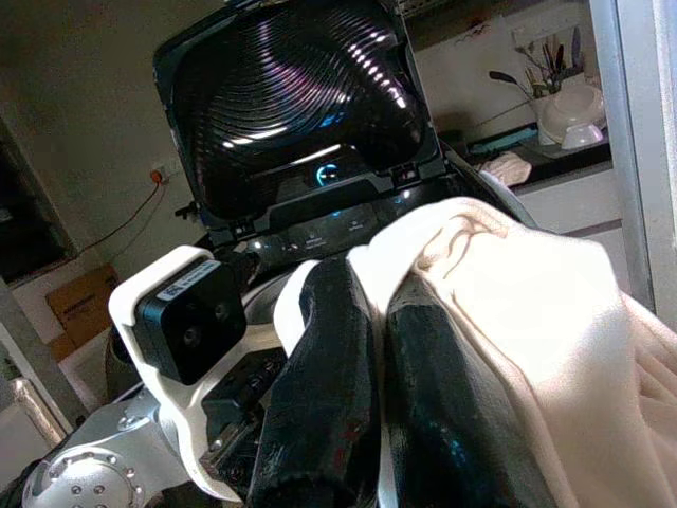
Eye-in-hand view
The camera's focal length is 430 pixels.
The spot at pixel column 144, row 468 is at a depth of 21 cm.
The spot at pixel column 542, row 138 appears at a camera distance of 112 cm.
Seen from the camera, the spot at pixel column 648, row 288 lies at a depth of 37 cm.
